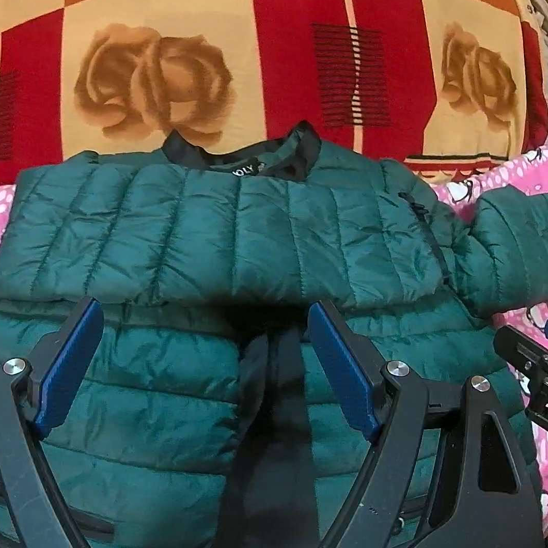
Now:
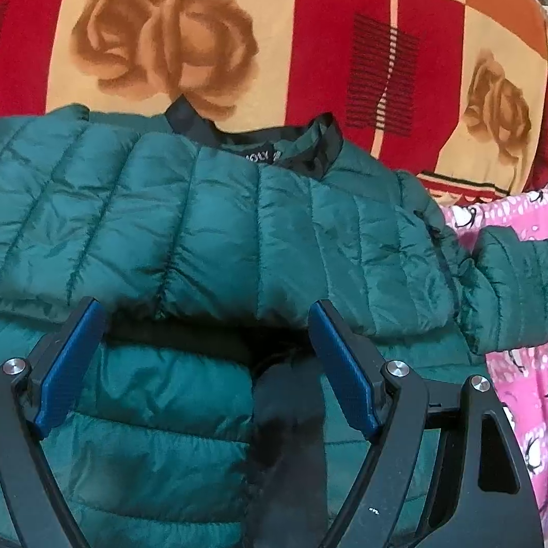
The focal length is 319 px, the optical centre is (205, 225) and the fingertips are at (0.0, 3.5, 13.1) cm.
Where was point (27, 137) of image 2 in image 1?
[48, 182]
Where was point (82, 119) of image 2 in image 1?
[93, 162]
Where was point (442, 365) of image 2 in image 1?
[436, 331]
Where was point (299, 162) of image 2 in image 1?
[280, 169]
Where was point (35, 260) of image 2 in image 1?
[60, 270]
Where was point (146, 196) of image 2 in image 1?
[144, 214]
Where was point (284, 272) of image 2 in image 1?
[256, 257]
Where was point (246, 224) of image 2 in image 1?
[223, 224]
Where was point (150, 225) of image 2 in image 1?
[147, 235]
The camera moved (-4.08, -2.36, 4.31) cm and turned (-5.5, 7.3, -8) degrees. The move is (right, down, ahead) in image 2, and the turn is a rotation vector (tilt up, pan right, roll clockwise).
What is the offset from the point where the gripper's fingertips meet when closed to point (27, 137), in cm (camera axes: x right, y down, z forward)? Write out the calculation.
In image 1: (48, 182)
Lens distortion: too large to triangulate
Depth ≈ 21.2 cm
Right of the camera ≈ -13.7 cm
Down from the camera ≈ -6.8 cm
From the fingertips = (right, down, depth) − fingertips = (-13.7, -6.8, 21.2) − (0.0, 3.5, 13.1) = (-13.7, -10.3, 8.1) cm
If I closed now, would that point be between the fingertips? no
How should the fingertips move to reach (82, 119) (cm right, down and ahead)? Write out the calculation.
In image 1: (93, 162)
Lens distortion: too large to triangulate
Depth ≈ 27.1 cm
Right of the camera ≈ -11.4 cm
Down from the camera ≈ -9.9 cm
From the fingertips = (right, down, depth) − fingertips = (-11.4, -9.9, 27.1) − (0.0, 3.5, 13.1) = (-11.4, -13.4, 14.0) cm
If I closed now, would that point be between the fingertips? no
